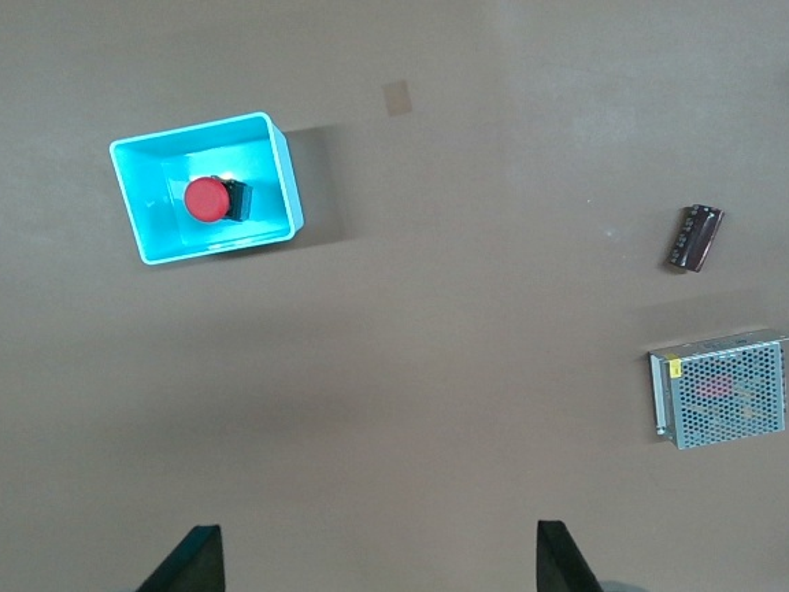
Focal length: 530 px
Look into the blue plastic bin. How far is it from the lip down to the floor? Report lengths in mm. 67
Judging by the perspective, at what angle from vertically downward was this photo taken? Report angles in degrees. 10
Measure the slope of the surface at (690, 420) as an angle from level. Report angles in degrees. 3
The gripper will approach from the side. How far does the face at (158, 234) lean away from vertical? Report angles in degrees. 5
